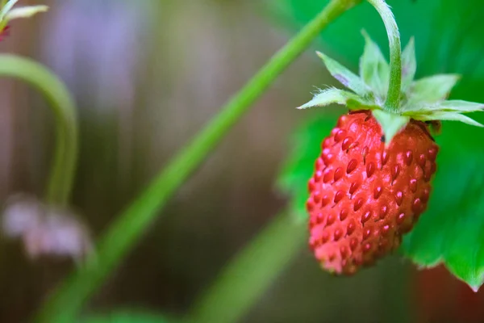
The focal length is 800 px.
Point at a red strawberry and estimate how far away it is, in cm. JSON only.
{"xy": [368, 191], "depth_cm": 7.6}
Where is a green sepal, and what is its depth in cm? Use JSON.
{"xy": [337, 99], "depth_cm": 7.3}
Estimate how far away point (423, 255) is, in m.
0.087
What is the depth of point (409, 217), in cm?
7.8
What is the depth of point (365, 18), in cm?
11.1
